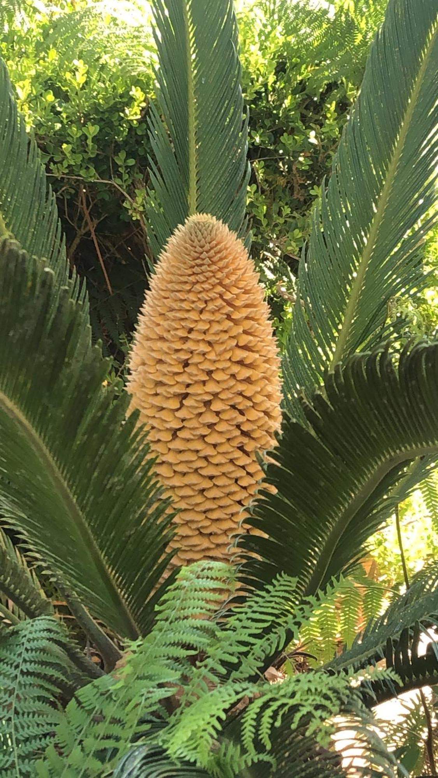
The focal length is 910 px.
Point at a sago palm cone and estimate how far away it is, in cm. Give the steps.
Position in the image: (207, 382)
Edge pixels: (203, 214), (210, 558)
Apparent size = √((210 − 203)² + (558 − 214)²) = 344 px
Physical size ≈ 43.5 cm
Depth = focal length × physical size ÷ apparent size = 910 × 43.5 ÷ 344 = 115.1 cm
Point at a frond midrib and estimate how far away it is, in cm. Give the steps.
Position in the image: (381, 207)
Edge pixels: (332, 368), (437, 28)
Apparent size = √((437 − 332)² + (368 − 28)²) = 356 px
Physical size ≈ 51.4 cm
Depth = focal length × physical size ÷ apparent size = 910 × 51.4 ÷ 356 = 131.4 cm
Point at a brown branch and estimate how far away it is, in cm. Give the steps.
Position in the image: (94, 237)
Edge pixels: (80, 186), (111, 293)
Apparent size = √((111 − 80)² + (293 − 186)²) = 111 px
Physical size ≈ 22.2 cm
Depth = focal length × physical size ÷ apparent size = 910 × 22.2 ÷ 111 = 182.0 cm
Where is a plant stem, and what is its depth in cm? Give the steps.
Position in the image: (421, 691)
Edge pixels: (395, 507), (435, 773)
Apparent size = √((435 − 395)² + (773 − 507)²) = 269 px
Physical size ≈ 34.5 cm
Depth = focal length × physical size ÷ apparent size = 910 × 34.5 ÷ 269 = 116.7 cm
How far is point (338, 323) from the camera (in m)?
1.339
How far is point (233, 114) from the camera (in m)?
1.444
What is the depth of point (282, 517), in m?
1.016
